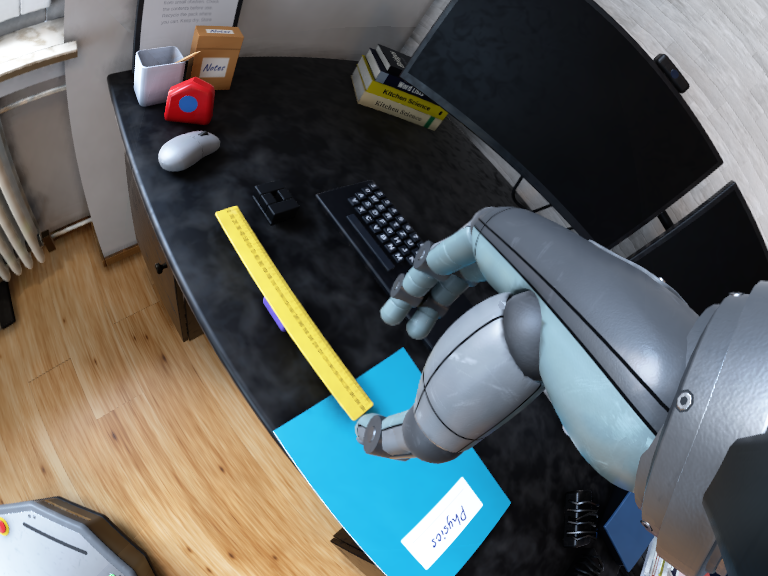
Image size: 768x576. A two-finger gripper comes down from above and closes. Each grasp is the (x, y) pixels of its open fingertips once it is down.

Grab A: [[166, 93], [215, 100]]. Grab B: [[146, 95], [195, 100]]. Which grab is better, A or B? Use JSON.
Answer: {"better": "A", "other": "finger_hits_object"}

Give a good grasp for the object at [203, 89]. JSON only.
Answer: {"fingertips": [[166, 93], [215, 100]]}

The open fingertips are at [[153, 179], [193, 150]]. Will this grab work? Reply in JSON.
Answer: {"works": false, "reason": "finger_hits_object"}

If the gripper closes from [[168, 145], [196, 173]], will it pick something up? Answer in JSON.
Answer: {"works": true}

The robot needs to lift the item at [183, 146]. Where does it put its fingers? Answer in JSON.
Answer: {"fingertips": [[153, 153], [196, 175]]}

